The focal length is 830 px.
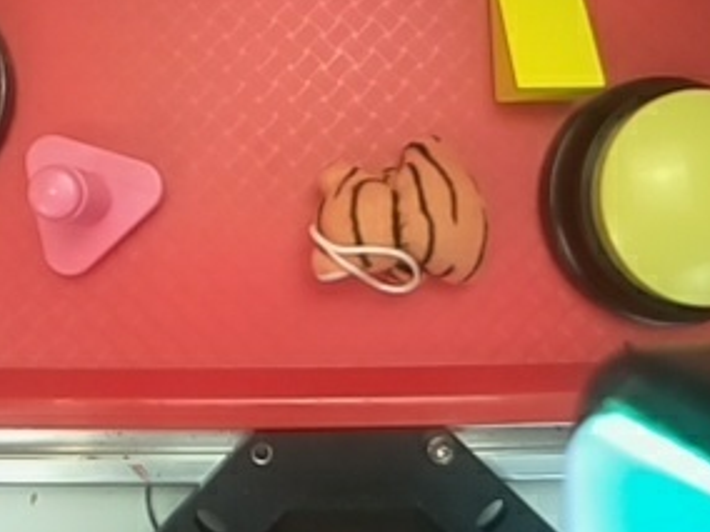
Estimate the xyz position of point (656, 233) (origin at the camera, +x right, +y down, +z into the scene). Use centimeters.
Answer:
(9.7, -1.0, 27.3)

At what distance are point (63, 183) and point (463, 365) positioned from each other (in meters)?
0.152

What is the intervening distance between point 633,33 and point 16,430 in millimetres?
268

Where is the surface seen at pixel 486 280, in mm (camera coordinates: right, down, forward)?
(47, 5, 301)

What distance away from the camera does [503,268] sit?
0.302 m

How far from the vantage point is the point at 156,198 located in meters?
0.277

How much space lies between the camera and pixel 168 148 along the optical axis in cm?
28.8

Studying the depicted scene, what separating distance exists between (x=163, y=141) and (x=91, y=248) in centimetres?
4.6

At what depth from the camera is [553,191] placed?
293 mm

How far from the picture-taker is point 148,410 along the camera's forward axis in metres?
0.280

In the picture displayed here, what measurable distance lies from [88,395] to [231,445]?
0.173 feet

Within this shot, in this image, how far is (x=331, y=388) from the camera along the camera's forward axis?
0.289 meters

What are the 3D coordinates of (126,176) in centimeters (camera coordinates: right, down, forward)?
(-7.7, -3.0, 27.5)

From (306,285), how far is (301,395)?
0.038 m

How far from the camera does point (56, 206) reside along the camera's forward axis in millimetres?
263

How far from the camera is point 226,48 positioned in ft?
0.952

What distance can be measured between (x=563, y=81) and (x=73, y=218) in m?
0.175

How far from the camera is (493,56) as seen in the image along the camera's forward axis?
29.8cm
